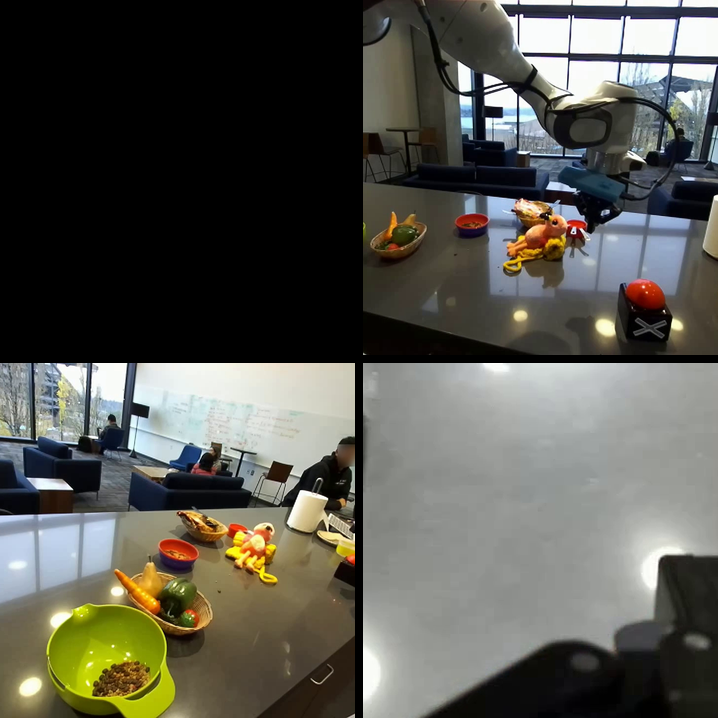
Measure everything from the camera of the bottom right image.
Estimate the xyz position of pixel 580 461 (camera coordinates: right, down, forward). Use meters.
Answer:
(0.019, -0.038, 0.383)

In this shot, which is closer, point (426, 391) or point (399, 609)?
point (426, 391)

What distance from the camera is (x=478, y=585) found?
409mm

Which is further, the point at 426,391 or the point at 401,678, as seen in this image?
the point at 401,678

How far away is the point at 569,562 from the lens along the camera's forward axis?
410 mm

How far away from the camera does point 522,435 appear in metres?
0.372

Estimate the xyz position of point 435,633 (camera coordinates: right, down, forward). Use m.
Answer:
(-0.055, 0.048, 0.421)

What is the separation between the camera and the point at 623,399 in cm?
37.0

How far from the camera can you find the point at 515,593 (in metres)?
0.414

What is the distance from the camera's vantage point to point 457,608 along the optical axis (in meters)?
0.415

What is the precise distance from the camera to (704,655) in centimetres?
12.4

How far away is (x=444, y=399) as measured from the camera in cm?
35.9

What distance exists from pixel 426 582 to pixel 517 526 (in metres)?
0.055

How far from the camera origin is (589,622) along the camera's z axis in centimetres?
43.0

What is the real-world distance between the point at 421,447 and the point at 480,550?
0.062 m

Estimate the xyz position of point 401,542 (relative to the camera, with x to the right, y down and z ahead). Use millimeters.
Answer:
(-67, 1, 392)

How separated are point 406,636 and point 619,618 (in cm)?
11.3

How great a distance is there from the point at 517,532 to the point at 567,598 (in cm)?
4.9

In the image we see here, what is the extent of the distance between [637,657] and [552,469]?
10.09 inches
